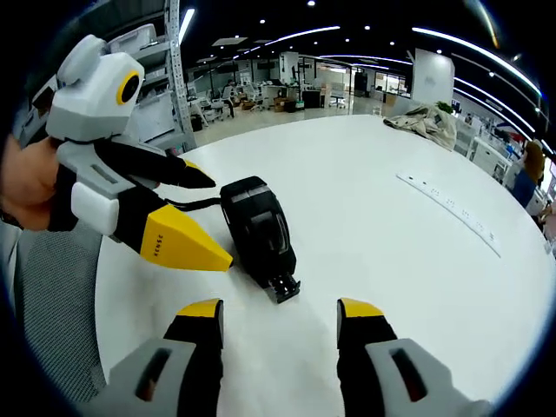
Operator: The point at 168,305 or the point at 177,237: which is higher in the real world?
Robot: point at 177,237
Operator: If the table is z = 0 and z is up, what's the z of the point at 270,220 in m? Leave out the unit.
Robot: 0.071
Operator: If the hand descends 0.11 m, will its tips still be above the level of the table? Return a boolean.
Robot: false
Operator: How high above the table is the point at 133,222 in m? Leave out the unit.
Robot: 0.130
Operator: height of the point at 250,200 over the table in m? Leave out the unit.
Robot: 0.082
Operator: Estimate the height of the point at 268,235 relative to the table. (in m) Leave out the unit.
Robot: 0.062
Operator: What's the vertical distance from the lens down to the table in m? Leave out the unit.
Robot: 0.173
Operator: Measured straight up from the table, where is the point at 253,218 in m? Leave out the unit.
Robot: 0.075
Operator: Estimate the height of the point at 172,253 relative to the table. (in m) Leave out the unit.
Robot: 0.111
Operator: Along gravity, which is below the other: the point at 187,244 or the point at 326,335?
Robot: point at 326,335
